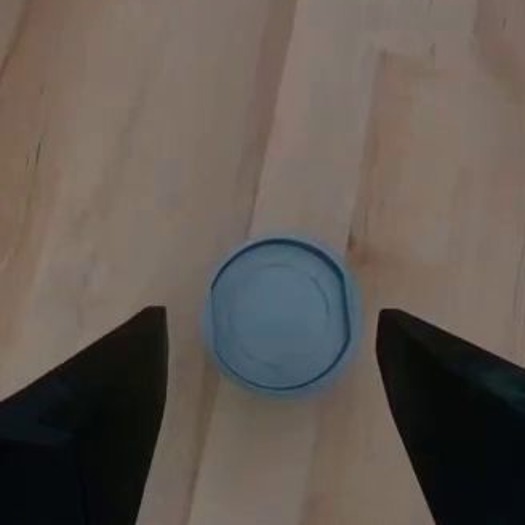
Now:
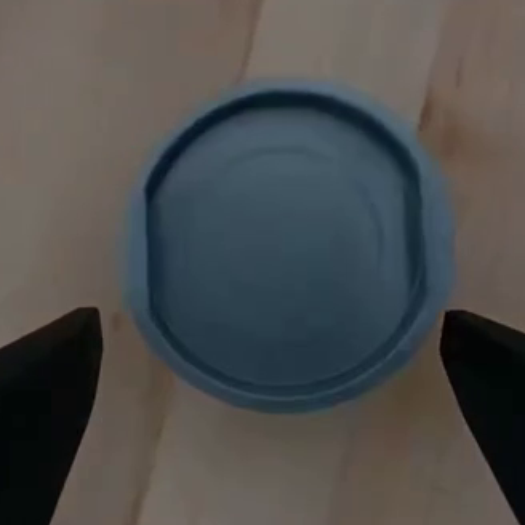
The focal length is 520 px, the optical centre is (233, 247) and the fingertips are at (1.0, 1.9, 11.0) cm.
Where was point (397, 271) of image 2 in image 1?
[337, 325]
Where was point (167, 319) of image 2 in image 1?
[220, 351]
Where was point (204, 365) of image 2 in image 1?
[239, 375]
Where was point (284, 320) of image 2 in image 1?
[279, 352]
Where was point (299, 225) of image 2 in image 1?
[286, 303]
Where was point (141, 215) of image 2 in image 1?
[209, 298]
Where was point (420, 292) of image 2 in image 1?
[348, 337]
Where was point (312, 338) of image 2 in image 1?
[294, 361]
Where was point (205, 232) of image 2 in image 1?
[239, 307]
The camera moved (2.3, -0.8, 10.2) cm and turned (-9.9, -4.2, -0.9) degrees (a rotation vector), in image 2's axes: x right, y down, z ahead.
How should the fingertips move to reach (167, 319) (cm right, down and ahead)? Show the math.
In image 1: (220, 351)
Lens distortion: small
With the camera's turn undone = (220, 351) rotated by (9.9, 4.2, 0.9) degrees = (257, 260)
Shift in x = 257 - 167 = 90 px
Pixels from centre = 257 - 233 = 24 px
Depth = (focal length * move right - pixels from centre * move ahead) / shift = (520 * 2.3 - 24 * 10.2) / 90 = (1196 - 244.8) / 90 = 951.2 / 90 = 10.6 cm
Right of the camera = (x - centre x) * depth / focal length = (167 - 233) * 10.6 / 520 = -1.3 cm
Down from the camera = (y - centre y) * depth / focal length = (319 - 247) * 10.6 / 520 = 1.5 cm
From the fingertips = (right, down, depth) - fingertips = (-1.3, 1.5, 10.6) - (1.0, 1.9, 11.0) = (-2.3, -0.4, -0.4) cm
Between the fingers? maybe
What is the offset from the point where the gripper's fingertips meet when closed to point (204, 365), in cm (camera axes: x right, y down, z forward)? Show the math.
In image 1: (239, 375)
Lens distortion: small
With the camera's turn undone = (239, 375) rotated by (9.9, 4.2, 0.9) degrees = (275, 283)
Shift in y = 283 - 365 = -82 px
Pixels from centre = 283 - 247 = 36 px
Depth = (focal length * move down - pixels from centre * move ahead) / shift = (520 * (-0.8) - 36 * 10.2) / (-82) = (-416 - 367.2) / (-82) = -783.2 / (-82) = 9.6 cm
Right of the camera = (x - centre x) * depth / focal length = (204 - 233) * 9.6 / 520 = -0.5 cm
Down from the camera = (y - centre y) * depth / focal length = (365 - 247) * 9.6 / 520 = 2.2 cm
From the fingertips = (right, down, depth) - fingertips = (-0.5, 2.2, 9.6) - (1.0, 1.9, 11.0) = (-1.5, 0.3, -1.4) cm
Between the fingers? yes
